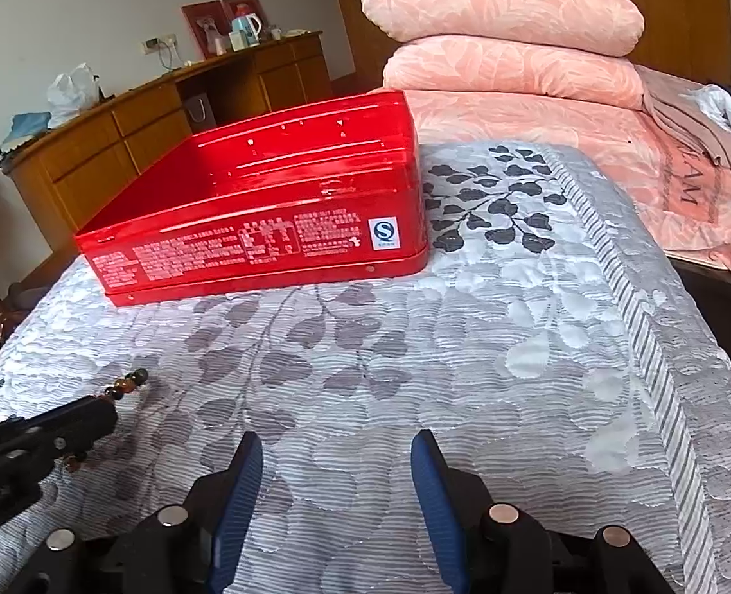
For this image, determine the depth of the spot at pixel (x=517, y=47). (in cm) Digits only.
70.3

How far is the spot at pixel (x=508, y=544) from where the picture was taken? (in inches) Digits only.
2.5

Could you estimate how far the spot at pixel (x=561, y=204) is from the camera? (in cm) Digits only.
27.1

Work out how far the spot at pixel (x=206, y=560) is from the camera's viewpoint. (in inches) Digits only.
2.4

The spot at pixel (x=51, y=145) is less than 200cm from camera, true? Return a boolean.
True

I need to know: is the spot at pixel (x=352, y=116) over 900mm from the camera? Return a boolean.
False

